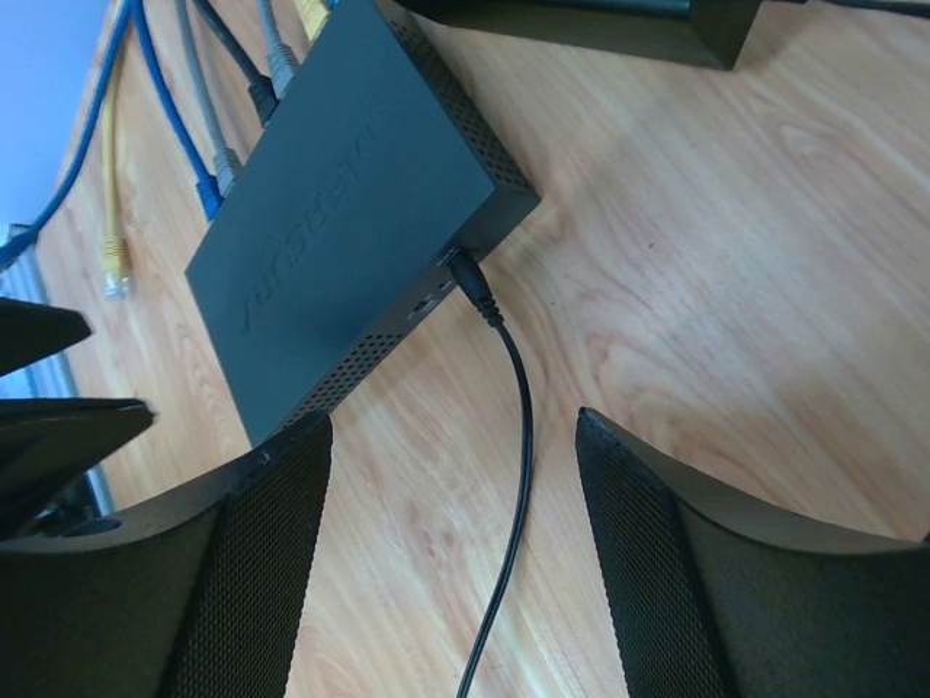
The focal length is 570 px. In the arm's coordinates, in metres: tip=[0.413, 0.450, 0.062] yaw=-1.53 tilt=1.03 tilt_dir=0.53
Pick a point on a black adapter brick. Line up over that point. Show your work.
Black adapter brick: at (581, 22)
Going straight down, the gripper lands at: (524, 410)
Gap right in the image ~ 0.031 m
Gap up in the image ~ 0.101 m
Image right, in the arm's axes = (cos(yaw), sin(yaw)) = (cos(-1.53), sin(-1.53)) = (0.041, -0.999)
Image up, in the arm's axes = (-sin(yaw), cos(yaw)) = (0.999, 0.041)
Move = gap right * image right + gap up * image up = 0.031 * (0.041, -0.999) + 0.101 * (0.999, 0.041) = (0.102, -0.027) m
Goal = tip + move = (0.413, 0.450) + (0.102, -0.027) = (0.515, 0.423) m
Length of the move = sqrt(0.102**2 + (-0.027)**2) = 0.106 m
Lined up already (within 0.02 m)? 0.106 >= 0.02, so no
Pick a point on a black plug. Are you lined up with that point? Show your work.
Black plug: at (468, 277)
Going straight down, the gripper lands at: (524, 410)
Gap right in the image ~ -0.012 m
Gap up in the image ~ 0.042 m
Image right, in the arm's axes = (cos(yaw), sin(yaw)) = (cos(-1.53), sin(-1.53)) = (0.041, -0.999)
Image up, in the arm's axes = (-sin(yaw), cos(yaw)) = (0.999, 0.041)
Move = gap right * image right + gap up * image up = -0.012 * (0.041, -0.999) + 0.042 * (0.999, 0.041) = (0.041, 0.014) m
Goal = tip + move = (0.413, 0.450) + (0.041, 0.014) = (0.454, 0.464) m
Length of the move = sqrt(0.041**2 + 0.014**2) = 0.043 m
Lined up (within 0.02 m)? 0.043 >= 0.02, so no
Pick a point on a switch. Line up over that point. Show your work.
Switch: at (342, 189)
Going straight down, the gripper lands at: (524, 410)
Gap right in the image ~ -0.060 m
Gap up in the image ~ 0.075 m
Image right, in the arm's axes = (cos(yaw), sin(yaw)) = (cos(-1.53), sin(-1.53)) = (0.041, -0.999)
Image up, in the arm's axes = (-sin(yaw), cos(yaw)) = (0.999, 0.041)
Move = gap right * image right + gap up * image up = -0.060 * (0.041, -0.999) + 0.075 * (0.999, 0.041) = (0.072, 0.063) m
Goal = tip + move = (0.413, 0.450) + (0.072, 0.063) = (0.485, 0.513) m
Length of the move = sqrt(0.072**2 + 0.063**2) = 0.096 m
Lined up already (within 0.02 m)? 0.096 >= 0.02, so no
